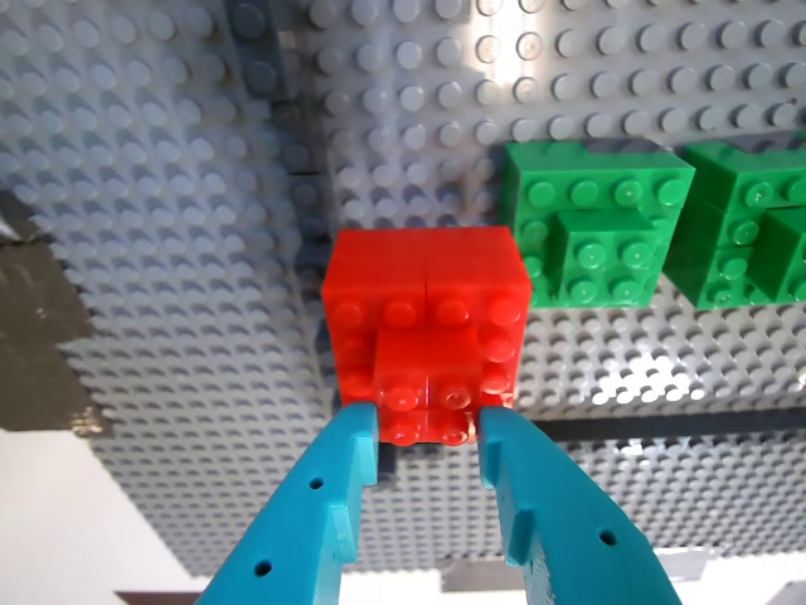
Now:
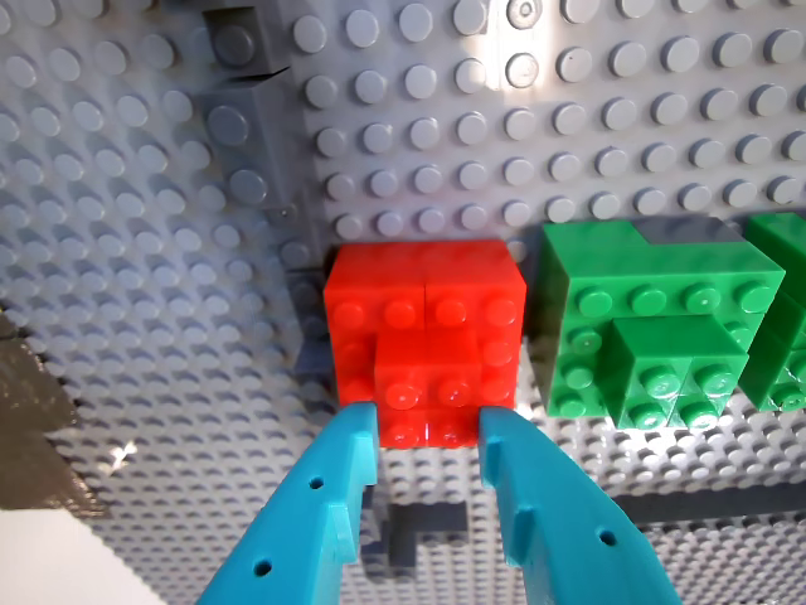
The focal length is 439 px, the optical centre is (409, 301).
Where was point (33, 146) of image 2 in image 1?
[73, 57]
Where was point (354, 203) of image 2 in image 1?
[348, 119]
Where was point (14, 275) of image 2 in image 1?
[43, 180]
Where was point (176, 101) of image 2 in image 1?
[200, 18]
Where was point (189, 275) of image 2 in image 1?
[202, 184]
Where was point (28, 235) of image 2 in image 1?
[58, 141]
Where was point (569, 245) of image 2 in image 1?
[527, 154]
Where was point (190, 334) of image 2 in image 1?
[200, 243]
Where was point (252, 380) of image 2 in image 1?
[253, 291]
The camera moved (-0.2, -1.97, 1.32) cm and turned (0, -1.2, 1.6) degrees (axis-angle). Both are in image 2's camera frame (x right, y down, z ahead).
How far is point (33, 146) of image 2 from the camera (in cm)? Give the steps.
Match in image 1: (73, 57)
Lens distortion: small
Without the rotation = (73, 57) rotated by (0, 1.2, -1.6) degrees = (81, 70)
Shift in y = 70 - 146 = -76 px
Pixels from centre = 70 - 301 = -231 px
Depth = (focal length · move down - pixels from centre · move ahead) / shift = (439 · (-1.97) - (-231) · 1.32) / (-76) = (-864.83 - (-304.92)) / (-76) = -559.91 / (-76) = 7.4 cm
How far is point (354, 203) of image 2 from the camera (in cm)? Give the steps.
Match in image 1: (348, 119)
Lens distortion: small
Without the rotation = (348, 119) rotated by (0, 1.2, -1.6) degrees = (352, 121)
Shift in y = 121 - 203 = -82 px
Pixels from centre = 121 - 301 = -180 px
Depth = (focal length · move down - pixels from centre · move ahead) / shift = (439 · (-1.97) - (-180) · 1.32) / (-82) = (-864.83 - (-237.6)) / (-82) = -627.23 / (-82) = 7.6 cm
